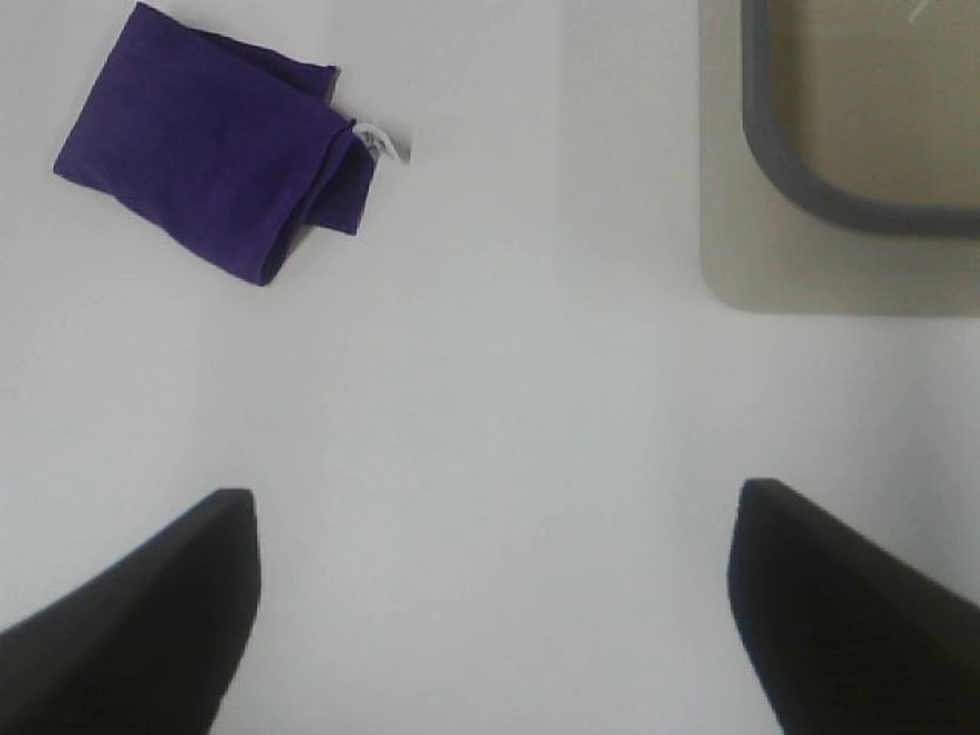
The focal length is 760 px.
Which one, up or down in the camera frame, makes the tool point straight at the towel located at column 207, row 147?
up
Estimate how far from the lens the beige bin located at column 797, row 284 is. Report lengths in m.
0.371
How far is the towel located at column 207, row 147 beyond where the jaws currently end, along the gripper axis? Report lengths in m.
0.409
